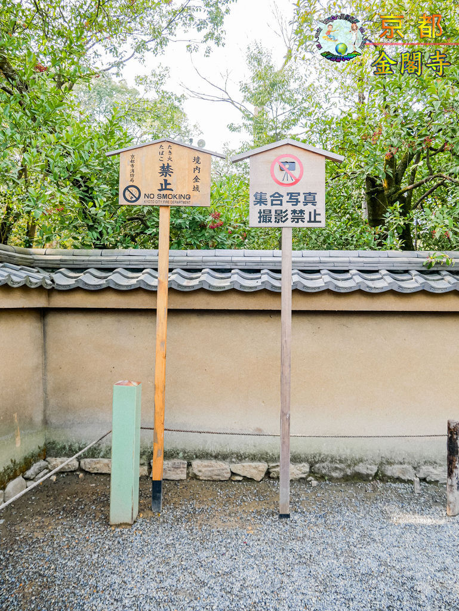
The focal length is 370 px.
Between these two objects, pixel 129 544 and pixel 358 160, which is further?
pixel 358 160

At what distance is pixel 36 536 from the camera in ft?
10.5

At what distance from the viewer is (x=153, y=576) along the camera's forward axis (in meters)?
2.72

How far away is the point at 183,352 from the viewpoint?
14.3 ft

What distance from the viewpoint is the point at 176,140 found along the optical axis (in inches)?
142

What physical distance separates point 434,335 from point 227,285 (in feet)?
8.20

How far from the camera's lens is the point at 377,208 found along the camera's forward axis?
302 inches

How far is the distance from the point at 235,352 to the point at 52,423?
2368mm

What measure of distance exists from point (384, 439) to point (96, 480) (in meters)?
3.37

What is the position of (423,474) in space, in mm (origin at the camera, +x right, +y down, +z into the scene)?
(2236, 1944, 4230)

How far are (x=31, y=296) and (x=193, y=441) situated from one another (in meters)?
2.44

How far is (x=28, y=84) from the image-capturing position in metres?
5.41

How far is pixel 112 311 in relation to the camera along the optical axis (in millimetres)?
4371

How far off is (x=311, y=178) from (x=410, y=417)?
2.95m

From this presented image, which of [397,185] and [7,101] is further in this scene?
[397,185]

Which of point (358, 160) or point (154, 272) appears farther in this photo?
point (358, 160)

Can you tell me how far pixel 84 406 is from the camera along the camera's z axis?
14.4ft

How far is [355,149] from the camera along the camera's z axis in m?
6.83

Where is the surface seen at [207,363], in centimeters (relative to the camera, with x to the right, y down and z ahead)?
(-26, 68, 433)

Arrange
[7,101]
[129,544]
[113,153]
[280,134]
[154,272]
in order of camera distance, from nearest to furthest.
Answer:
[129,544], [113,153], [154,272], [7,101], [280,134]

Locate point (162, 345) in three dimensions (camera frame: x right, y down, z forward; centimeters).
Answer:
(-65, 38, 353)

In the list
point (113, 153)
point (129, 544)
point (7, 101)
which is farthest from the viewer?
point (7, 101)

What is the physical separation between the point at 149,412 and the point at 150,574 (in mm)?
1817
